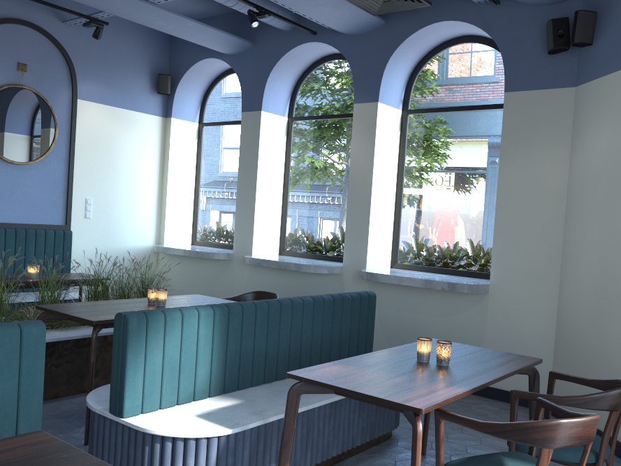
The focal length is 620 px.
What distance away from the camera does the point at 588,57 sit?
489 cm

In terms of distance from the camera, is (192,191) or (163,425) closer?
(163,425)

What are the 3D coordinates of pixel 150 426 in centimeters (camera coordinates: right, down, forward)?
(-74, 90, 286)

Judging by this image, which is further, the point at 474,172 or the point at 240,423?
the point at 474,172

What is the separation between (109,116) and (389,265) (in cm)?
387

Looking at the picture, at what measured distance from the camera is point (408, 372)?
296 cm

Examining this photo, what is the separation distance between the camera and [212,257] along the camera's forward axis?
731 cm

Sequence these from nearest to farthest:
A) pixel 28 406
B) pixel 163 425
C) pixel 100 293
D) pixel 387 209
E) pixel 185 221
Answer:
pixel 28 406
pixel 163 425
pixel 100 293
pixel 387 209
pixel 185 221

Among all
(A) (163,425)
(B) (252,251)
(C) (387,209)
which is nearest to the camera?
(A) (163,425)

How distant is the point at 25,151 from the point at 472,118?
4.77 m

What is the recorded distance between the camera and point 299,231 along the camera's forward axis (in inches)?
293

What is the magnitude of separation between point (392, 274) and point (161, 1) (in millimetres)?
3468

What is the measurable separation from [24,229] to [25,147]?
0.89m

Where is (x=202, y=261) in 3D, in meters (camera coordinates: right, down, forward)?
(-1.35, 0.36, 7.75)

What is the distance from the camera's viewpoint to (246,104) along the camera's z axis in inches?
289

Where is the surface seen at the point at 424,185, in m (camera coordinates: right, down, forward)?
(1.18, -0.49, 6.43)

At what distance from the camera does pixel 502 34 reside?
5445 mm

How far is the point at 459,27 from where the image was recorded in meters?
5.93

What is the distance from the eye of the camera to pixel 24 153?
22.3 ft

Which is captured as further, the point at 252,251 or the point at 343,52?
the point at 252,251

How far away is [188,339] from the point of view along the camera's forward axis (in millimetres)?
3209

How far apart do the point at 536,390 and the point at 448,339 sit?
2185 mm

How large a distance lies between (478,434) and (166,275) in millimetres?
4956
